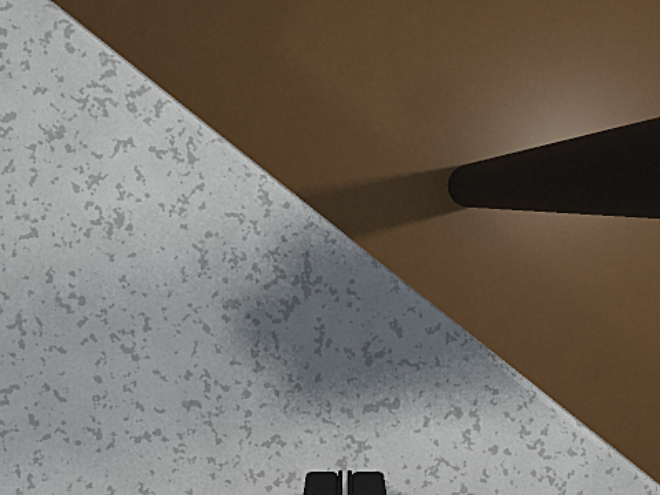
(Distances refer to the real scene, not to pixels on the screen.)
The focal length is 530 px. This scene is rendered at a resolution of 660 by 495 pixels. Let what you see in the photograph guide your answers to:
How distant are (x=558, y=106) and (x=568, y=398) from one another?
2.033 ft

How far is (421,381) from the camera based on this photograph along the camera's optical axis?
0.174 m

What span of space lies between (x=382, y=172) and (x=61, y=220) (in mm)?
959

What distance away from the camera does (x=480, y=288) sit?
1120 millimetres

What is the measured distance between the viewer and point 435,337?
6.79 inches

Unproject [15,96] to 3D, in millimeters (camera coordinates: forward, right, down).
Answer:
(164, -96, -46)

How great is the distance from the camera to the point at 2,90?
164 millimetres

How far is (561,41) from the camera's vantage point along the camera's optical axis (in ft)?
3.527

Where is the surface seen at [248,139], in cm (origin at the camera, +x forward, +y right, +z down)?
(108.7, -16.6, -21.9)

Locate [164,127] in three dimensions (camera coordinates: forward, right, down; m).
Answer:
(0.166, -0.051, -0.037)

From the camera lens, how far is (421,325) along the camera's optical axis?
172 mm

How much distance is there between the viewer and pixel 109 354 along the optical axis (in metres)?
0.172

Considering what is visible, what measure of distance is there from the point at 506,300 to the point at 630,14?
633mm

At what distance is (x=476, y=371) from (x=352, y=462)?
2.00 inches

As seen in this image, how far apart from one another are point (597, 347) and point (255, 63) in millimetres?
932

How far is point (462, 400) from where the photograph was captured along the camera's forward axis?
175 millimetres

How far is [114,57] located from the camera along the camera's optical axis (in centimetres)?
16.5
